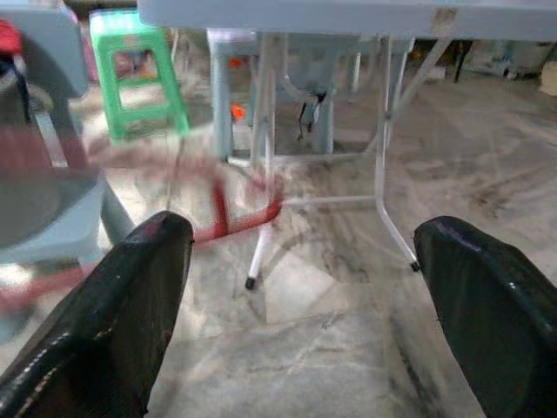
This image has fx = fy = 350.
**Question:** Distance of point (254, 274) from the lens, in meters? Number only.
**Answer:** 0.971

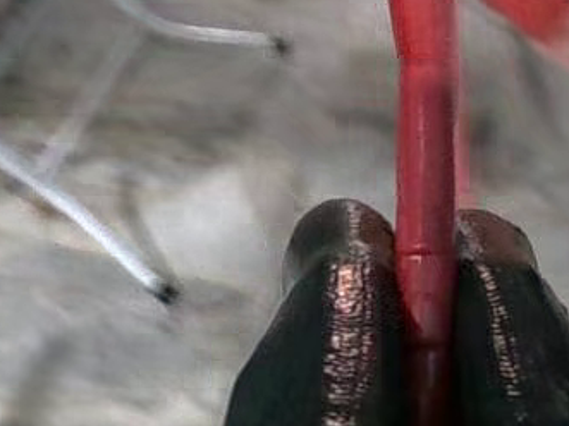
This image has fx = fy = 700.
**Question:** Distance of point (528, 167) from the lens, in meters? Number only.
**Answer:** 0.974

